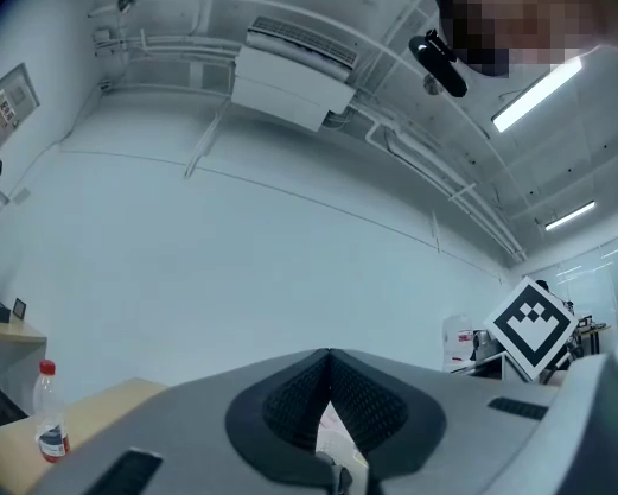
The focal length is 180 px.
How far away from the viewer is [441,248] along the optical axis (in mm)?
1948

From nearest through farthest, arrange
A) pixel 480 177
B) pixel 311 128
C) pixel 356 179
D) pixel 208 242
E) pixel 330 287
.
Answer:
1. pixel 208 242
2. pixel 330 287
3. pixel 311 128
4. pixel 356 179
5. pixel 480 177

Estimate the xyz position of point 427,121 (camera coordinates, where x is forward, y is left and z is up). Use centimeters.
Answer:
(189.0, -157.0, 178.0)

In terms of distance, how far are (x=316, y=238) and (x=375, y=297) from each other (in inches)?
26.07

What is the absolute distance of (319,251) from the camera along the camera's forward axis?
4.301 ft

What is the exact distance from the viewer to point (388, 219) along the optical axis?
5.754 feet

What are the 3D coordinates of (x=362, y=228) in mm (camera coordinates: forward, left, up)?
(1556, -476, 175)

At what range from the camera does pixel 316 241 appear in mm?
1336

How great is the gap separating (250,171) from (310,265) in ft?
2.94

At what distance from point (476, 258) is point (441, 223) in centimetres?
104.9

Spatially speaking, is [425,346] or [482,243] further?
[482,243]

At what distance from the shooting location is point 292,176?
153.4cm

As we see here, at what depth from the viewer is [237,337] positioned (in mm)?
908

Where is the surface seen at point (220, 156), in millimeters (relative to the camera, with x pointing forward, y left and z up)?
(1382, 758, 774)

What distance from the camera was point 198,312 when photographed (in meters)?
0.89

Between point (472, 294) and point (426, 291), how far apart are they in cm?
119.7

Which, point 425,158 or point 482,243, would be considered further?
point 482,243

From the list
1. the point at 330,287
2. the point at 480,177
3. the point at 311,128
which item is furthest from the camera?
the point at 480,177

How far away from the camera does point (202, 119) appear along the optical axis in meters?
1.45

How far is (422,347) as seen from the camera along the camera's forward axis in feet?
4.18

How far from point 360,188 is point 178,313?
1.86 meters

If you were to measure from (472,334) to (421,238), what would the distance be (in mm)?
1185

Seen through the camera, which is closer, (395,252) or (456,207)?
(395,252)
